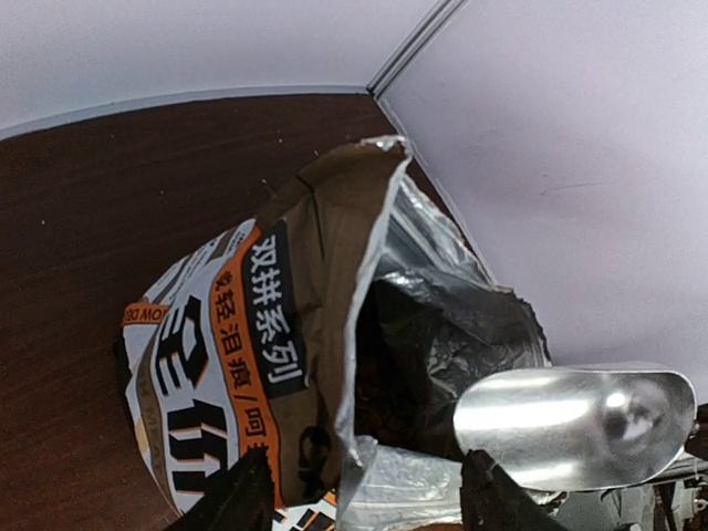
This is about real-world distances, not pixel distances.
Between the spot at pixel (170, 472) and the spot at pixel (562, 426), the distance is 17 centimeters.
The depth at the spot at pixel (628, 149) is 46 centimeters.
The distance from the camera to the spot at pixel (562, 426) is 13 centimeters.
